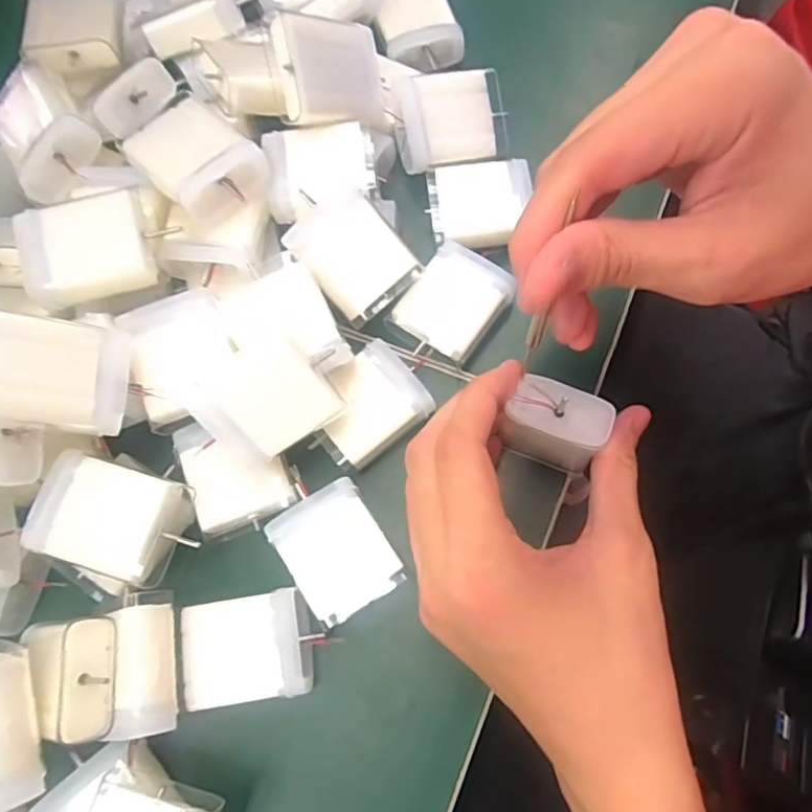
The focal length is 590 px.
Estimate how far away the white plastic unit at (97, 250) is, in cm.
24.3
